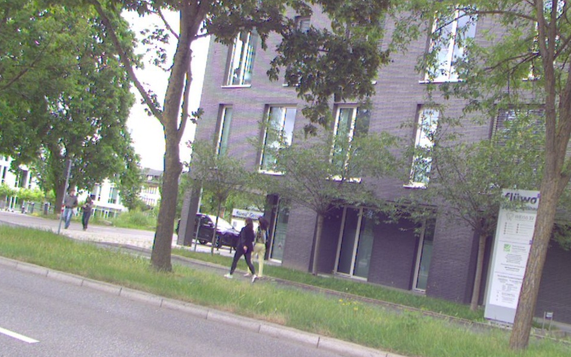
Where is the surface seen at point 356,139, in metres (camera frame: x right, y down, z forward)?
(2.17, -1.11, 18.06)

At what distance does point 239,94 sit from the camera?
2580 cm

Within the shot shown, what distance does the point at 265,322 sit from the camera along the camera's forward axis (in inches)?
330

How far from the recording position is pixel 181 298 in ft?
31.4

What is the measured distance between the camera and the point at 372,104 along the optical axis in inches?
445

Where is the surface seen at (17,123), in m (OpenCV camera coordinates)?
(-15.16, -2.91, 35.60)

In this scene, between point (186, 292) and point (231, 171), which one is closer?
point (186, 292)

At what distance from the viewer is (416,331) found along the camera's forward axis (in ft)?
27.3

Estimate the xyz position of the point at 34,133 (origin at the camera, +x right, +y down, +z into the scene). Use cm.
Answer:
(-1418, -240, 3553)

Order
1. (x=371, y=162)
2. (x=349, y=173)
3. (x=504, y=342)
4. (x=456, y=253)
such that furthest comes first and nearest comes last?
(x=349, y=173), (x=456, y=253), (x=371, y=162), (x=504, y=342)

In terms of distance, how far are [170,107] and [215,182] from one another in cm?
907

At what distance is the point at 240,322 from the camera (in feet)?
28.2

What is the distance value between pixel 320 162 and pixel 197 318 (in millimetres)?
10633

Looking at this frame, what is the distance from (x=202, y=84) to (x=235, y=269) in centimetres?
1316

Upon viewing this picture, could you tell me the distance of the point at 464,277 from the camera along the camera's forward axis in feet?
59.0

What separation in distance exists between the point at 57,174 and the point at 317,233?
2191 cm

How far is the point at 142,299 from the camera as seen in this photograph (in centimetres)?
978

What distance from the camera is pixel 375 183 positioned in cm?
2062

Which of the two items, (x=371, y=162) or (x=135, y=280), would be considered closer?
(x=135, y=280)

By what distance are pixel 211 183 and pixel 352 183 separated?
520 centimetres

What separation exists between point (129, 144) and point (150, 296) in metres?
31.2

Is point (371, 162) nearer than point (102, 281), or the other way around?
point (102, 281)

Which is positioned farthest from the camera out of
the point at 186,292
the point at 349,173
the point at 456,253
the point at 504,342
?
the point at 349,173
